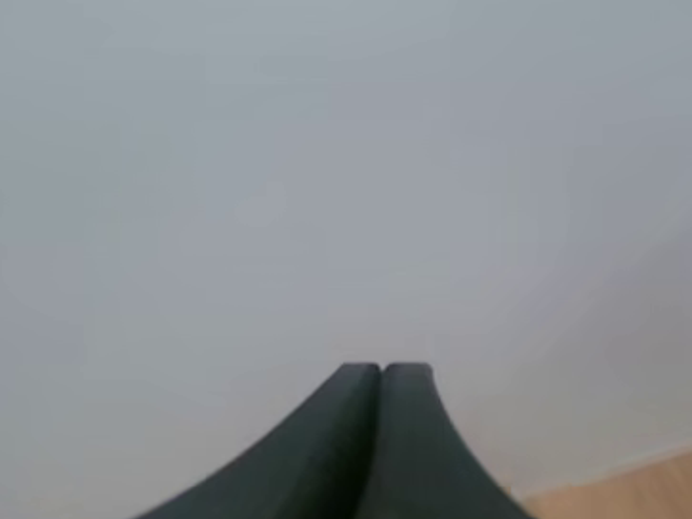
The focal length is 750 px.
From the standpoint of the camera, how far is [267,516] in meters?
0.072

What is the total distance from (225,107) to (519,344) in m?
0.215

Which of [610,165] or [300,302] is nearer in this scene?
[610,165]

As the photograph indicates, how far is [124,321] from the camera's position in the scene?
384 millimetres

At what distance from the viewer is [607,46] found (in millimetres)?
304

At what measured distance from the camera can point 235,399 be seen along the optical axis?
16.94 inches

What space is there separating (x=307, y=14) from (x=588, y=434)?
336mm

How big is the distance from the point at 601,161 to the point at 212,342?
0.217m

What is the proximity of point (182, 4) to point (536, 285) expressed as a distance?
22.5cm

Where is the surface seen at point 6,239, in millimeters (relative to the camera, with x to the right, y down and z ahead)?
(-145, -9, 346)

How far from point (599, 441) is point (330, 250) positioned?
0.821ft

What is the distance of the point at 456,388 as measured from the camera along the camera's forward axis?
1.449 ft

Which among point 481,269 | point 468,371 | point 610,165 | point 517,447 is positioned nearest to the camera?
point 610,165

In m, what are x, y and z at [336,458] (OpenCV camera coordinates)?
(-0.001, 0.023, 0.091)

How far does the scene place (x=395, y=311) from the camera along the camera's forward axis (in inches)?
15.63

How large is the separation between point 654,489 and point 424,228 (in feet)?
0.896

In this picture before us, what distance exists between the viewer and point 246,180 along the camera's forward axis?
33.6 centimetres

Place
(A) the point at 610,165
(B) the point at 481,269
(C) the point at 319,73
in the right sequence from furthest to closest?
(B) the point at 481,269 > (A) the point at 610,165 > (C) the point at 319,73

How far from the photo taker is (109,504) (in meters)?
0.482

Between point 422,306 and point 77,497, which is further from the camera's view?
point 77,497

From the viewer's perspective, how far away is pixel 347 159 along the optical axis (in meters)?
0.332

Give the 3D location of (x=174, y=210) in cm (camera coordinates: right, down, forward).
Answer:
(-7.5, -2.2, 34.4)
